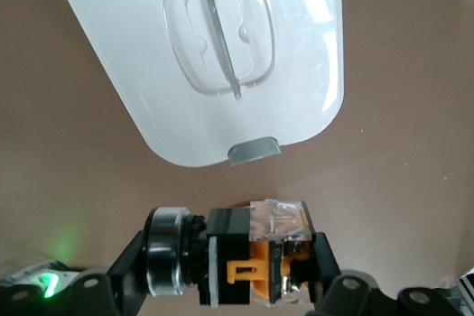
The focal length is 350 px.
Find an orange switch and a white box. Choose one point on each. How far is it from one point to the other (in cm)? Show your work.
Orange switch: pixel (259, 259), depth: about 12.8 cm
White box: pixel (114, 13), depth: about 30.1 cm
Difference across the image: about 19.0 cm
Depth difference = 30.1 - 12.8 = 17.3 cm
Straight-line distance = sqrt(difference across the image^2 + depth difference^2) = sqrt(19.0^2 + 17.3^2) = 25.7 cm
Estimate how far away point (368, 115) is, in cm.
62.7
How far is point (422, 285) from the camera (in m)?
1.119
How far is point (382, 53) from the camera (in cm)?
55.2
